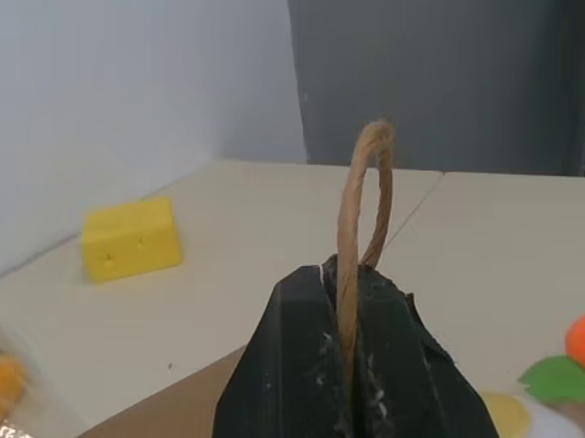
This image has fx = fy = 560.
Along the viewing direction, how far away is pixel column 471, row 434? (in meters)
Approximately 0.060 m

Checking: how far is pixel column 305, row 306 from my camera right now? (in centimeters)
Approximately 7.3 cm

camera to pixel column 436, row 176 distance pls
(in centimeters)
Approximately 72.5 cm

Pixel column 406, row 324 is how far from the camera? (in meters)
Approximately 0.071 m

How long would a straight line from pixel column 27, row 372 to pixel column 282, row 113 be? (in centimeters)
Approximately 70.7 cm

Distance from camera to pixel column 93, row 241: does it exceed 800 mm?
No

